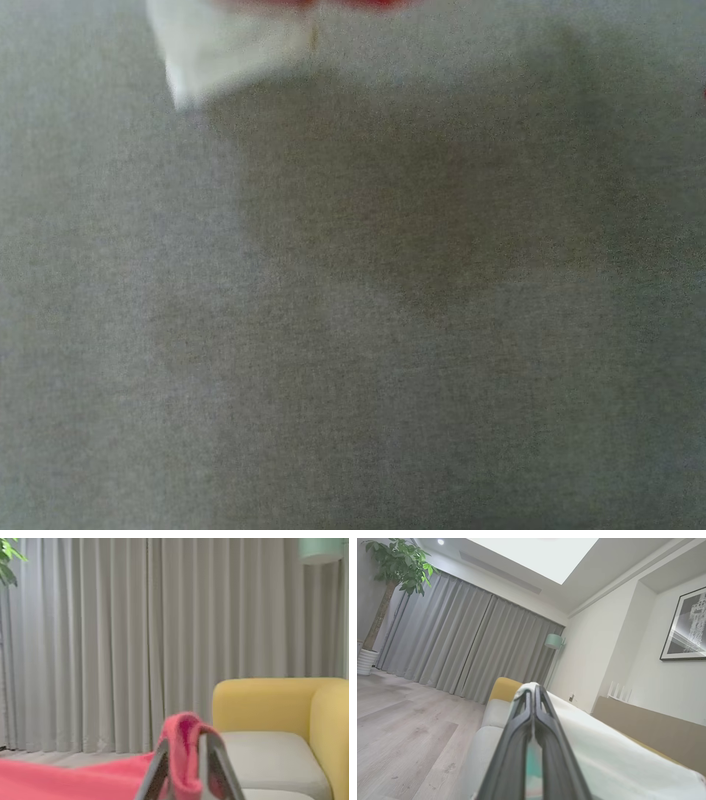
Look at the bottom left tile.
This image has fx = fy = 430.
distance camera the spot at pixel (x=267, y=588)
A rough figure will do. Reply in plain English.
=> The spot at pixel (x=267, y=588) appears at a camera distance of 3.4 metres.
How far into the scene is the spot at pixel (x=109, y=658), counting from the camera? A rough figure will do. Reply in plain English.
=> The camera is separated from the spot at pixel (x=109, y=658) by 3.7 metres.
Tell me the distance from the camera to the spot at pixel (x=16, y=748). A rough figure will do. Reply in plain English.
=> The z-distance from the camera to the spot at pixel (x=16, y=748) is 3.8 metres.
